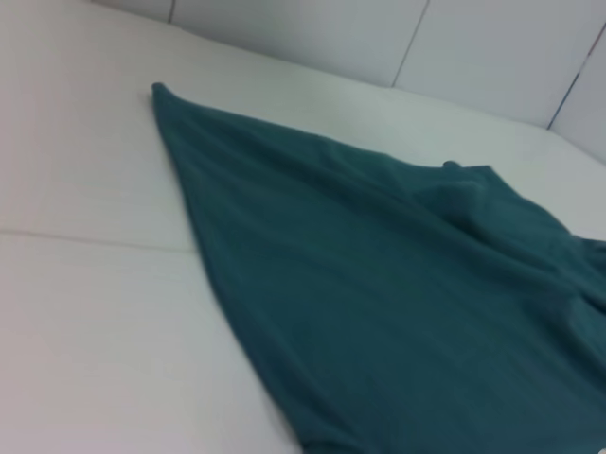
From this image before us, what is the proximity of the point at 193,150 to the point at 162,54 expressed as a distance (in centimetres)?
28.3

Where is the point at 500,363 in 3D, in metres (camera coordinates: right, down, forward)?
(0.128, 0.084, 0.366)

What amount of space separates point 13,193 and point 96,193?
0.050 metres

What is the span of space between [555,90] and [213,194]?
3.051ft

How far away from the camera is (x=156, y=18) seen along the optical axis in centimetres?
85.0

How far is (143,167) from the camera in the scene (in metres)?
0.442

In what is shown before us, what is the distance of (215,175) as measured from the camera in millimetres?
467

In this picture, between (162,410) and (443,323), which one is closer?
(162,410)

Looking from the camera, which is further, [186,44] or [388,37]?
[388,37]

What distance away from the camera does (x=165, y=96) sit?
55.1cm

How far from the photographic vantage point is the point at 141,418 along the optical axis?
245 millimetres

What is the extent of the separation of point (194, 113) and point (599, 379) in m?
0.403

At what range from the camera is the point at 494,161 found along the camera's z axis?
82.3cm

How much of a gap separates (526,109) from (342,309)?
36.52 inches

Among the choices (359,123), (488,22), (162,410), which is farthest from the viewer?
(488,22)

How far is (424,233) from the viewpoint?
0.490 m

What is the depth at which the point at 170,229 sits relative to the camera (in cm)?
38.1

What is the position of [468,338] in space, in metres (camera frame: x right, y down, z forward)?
(0.112, 0.070, 0.381)

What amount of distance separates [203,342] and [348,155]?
0.351 metres

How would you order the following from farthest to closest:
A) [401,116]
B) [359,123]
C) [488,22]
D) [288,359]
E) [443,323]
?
[488,22]
[401,116]
[359,123]
[443,323]
[288,359]

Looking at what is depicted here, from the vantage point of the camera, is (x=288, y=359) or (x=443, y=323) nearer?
(x=288, y=359)

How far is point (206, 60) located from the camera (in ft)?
2.517

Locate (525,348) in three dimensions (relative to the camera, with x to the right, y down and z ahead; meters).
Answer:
(0.155, 0.080, 0.394)
